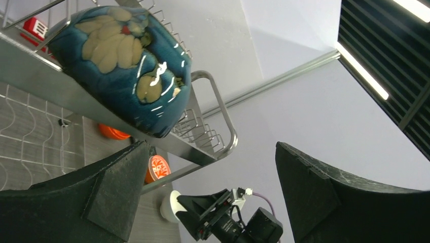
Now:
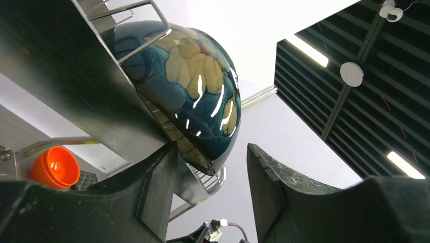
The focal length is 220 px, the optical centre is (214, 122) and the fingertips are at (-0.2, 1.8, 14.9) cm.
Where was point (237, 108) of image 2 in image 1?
[162, 80]
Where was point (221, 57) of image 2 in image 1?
[152, 35]
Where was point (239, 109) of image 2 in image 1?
[167, 81]
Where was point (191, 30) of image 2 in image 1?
[127, 12]
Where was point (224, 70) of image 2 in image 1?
[147, 47]
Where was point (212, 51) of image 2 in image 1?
[137, 30]
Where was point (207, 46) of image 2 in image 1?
[134, 26]
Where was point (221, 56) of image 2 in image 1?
[153, 34]
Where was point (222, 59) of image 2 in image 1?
[152, 37]
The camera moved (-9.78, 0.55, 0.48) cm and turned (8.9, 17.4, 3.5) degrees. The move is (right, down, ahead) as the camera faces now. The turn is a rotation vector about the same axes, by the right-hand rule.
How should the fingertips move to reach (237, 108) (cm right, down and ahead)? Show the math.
Match in image 1: (162, 80)
Lens distortion: small
Corrected for the turn = (162, 80) rotated by (-8.9, -17.4, -3.5) degrees = (83, 118)
Parallax in x = 83 - 237 = -154 px
Pixels from centre = 83 - 214 = -131 px
Depth = (focal length * move right - pixels from centre * move ahead) / parallax = (220 * (-9.78) - (-131) * 0.48) / (-154) = (-2151.6 - (-62.88)) / (-154) = -2088.72 / (-154) = 13.6 cm
Right of the camera = (x - centre x) * depth / focal length = (237 - 214) * 13.6 / 220 = 1.4 cm
Down from the camera = (y - centre y) * depth / focal length = (108 - 122) * 13.6 / 220 = -0.9 cm
Offset = (right, down, depth) - fingertips = (1.4, -0.9, 13.6) - (-0.2, 1.8, 14.9) = (1.6, -2.7, -1.3) cm
Would closing now pinch that exact spot? no
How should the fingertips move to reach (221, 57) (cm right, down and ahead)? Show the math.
Match in image 1: (152, 35)
Lens distortion: small
Corrected for the turn = (152, 35) rotated by (-8.9, -17.4, -3.5) degrees = (71, 69)
Parallax in x = 71 - 221 = -150 px
Pixels from centre = 71 - 214 = -143 px
Depth = (focal length * move right - pixels from centre * move ahead) / parallax = (220 * (-9.78) - (-143) * 0.48) / (-150) = (-2151.6 - (-68.64)) / (-150) = -2082.96 / (-150) = 13.9 cm
Right of the camera = (x - centre x) * depth / focal length = (221 - 214) * 13.9 / 220 = 0.4 cm
Down from the camera = (y - centre y) * depth / focal length = (57 - 122) * 13.9 / 220 = -4.1 cm
Offset = (right, down, depth) - fingertips = (0.4, -4.1, 13.9) - (-0.2, 1.8, 14.9) = (0.6, -5.9, -1.0) cm
Would closing now pinch that exact spot? no
